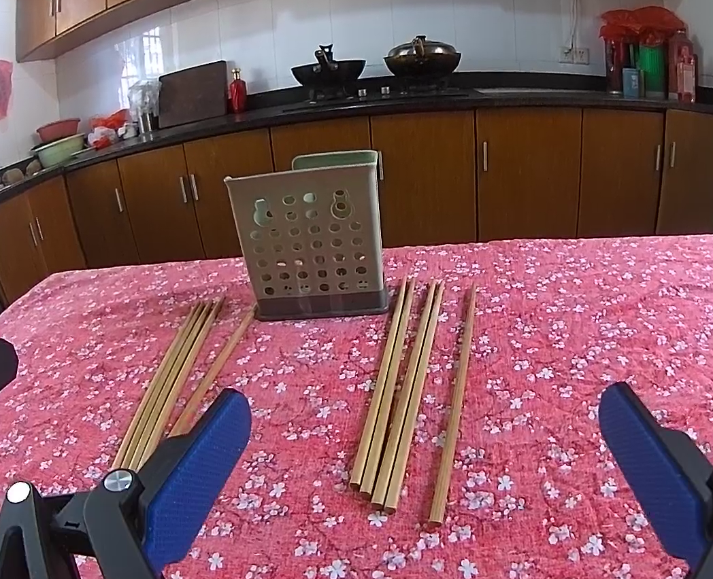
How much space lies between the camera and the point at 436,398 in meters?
0.28

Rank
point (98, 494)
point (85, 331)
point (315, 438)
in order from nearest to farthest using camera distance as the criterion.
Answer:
point (98, 494), point (315, 438), point (85, 331)

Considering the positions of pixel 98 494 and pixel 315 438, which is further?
pixel 315 438

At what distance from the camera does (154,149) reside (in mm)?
1527

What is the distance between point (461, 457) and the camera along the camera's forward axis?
0.23 m

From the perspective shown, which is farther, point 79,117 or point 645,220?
point 79,117

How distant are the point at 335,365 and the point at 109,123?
2360 mm

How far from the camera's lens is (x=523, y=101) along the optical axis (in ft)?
4.24

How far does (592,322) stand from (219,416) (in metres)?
0.34

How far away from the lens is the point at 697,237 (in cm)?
45.3

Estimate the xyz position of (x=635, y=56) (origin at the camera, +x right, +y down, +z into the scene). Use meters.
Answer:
(1.269, -1.106, 1.426)

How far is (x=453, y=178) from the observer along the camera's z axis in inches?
57.57

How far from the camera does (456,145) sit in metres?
1.40

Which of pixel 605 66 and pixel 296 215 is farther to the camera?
pixel 605 66

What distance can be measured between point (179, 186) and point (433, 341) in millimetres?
1551

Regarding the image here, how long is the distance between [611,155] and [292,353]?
1514 mm

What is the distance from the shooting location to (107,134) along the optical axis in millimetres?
1916

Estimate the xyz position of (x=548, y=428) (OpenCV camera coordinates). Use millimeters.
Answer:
(118, 90, 235)

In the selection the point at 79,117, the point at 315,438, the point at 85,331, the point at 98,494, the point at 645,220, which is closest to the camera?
the point at 98,494

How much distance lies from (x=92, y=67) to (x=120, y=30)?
0.982 feet

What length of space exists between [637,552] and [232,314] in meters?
0.40

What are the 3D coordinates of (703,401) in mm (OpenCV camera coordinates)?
(237, 84, 212)

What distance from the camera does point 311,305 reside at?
0.40m
